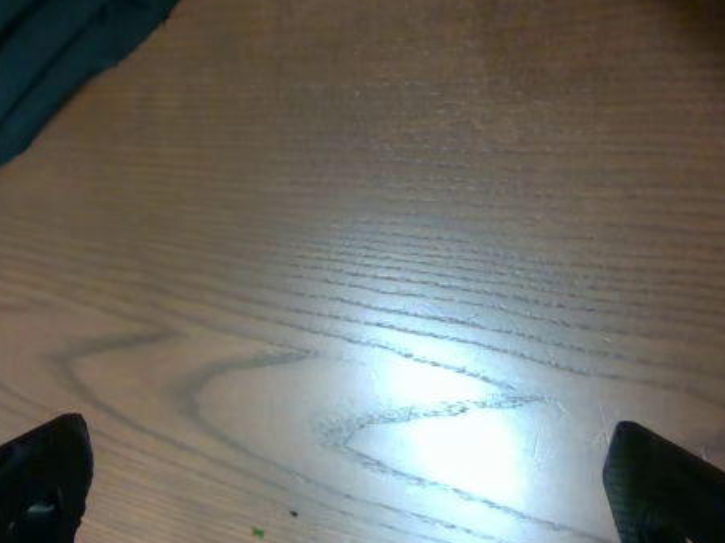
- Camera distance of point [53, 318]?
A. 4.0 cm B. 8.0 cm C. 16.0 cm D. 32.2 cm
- D
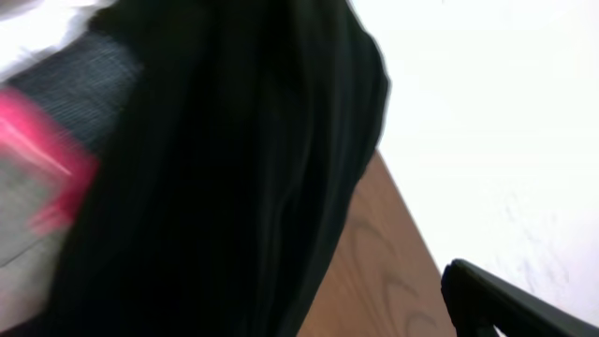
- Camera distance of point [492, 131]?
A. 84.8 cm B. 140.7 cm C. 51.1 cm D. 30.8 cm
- D
